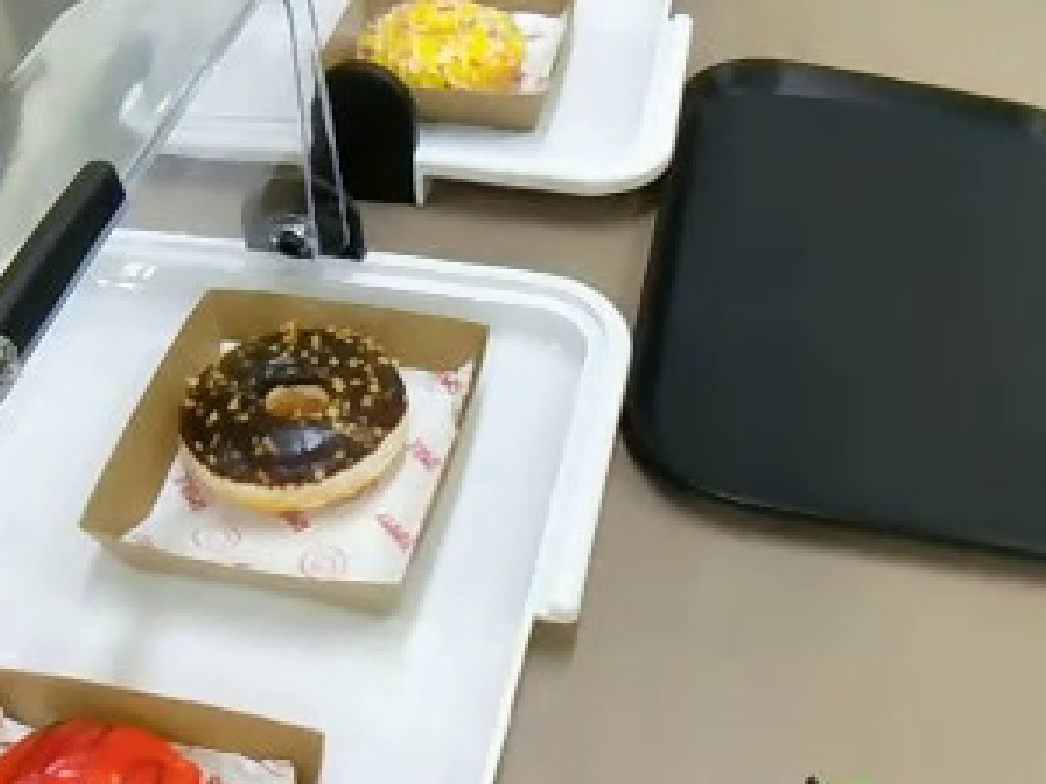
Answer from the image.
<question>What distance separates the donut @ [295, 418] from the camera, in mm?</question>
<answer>509 mm</answer>
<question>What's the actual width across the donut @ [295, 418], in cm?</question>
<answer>9.0 cm</answer>
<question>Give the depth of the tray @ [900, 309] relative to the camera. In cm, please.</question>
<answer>56.6 cm</answer>
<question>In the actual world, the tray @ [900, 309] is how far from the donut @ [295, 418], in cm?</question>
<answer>29.5 cm</answer>
